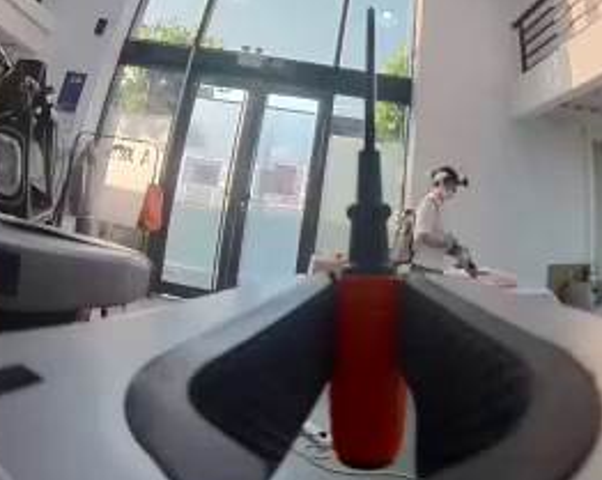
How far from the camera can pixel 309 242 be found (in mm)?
3859

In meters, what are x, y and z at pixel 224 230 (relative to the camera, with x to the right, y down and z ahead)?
(-0.820, -0.079, 3.859)

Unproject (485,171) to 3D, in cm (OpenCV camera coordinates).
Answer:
(204.3, -66.1, 346.6)

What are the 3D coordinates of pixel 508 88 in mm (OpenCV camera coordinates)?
(2481, -1672, 3346)

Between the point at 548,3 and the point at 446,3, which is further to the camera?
the point at 446,3

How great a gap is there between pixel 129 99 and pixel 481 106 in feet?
13.75

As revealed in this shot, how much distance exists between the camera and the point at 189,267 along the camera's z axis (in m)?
3.91

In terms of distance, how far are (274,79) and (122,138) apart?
187.8cm

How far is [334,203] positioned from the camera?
12.498 feet

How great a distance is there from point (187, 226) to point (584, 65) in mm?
4246

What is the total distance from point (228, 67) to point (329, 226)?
214.6 centimetres

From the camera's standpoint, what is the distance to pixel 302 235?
385.5cm

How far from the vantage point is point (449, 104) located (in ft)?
11.16

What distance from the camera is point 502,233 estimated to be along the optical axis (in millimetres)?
3540

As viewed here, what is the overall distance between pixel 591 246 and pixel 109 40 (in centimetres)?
636.4

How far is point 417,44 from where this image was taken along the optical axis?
3372 millimetres

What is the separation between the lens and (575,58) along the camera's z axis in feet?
6.97

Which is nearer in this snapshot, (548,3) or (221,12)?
(548,3)

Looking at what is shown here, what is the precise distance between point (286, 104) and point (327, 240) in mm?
1577

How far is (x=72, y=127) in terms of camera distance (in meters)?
3.55
